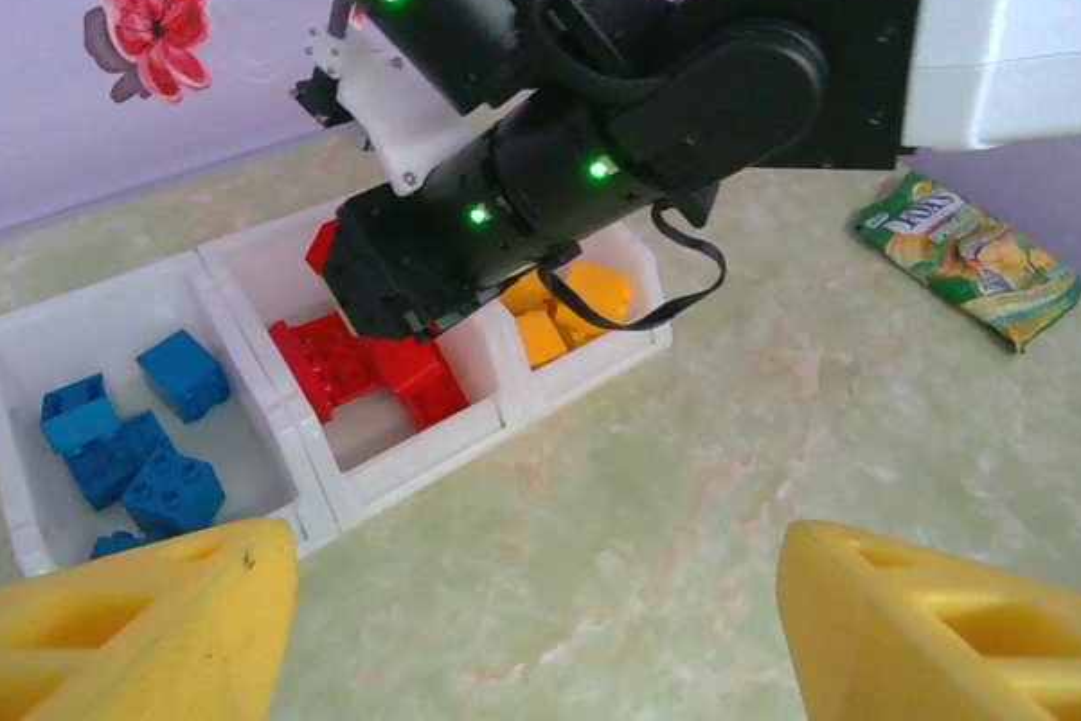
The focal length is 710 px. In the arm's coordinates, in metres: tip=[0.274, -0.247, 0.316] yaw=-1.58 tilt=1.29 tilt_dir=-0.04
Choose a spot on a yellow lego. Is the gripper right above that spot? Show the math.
Yellow lego: pixel (542, 342)
Where the gripper would land: below the picture
Error right in the picture ≈ 0.031 m
Error up in the picture ≈ 0.248 m
Picture right, in the arm's axes = (cos(yaw), sin(yaw)) = (cos(-1.58), sin(-1.58)) = (-0.009, -1.000)
Picture up, in the arm's axes = (-sin(yaw), cos(yaw)) = (1.000, -0.009)
Move = error right × picture right + error up × picture up = 0.031 × (-0.009, -1.000) + 0.248 × (1.000, -0.009) = (0.248, -0.033) m
Target = tip + move = (0.274, -0.247) + (0.248, -0.033) = (0.522, -0.280) m
Length of the move = √(0.248² + (-0.033)²) = 0.250 m
Lined up (within 0.02 m)? 0.250 ≥ 0.02, so no
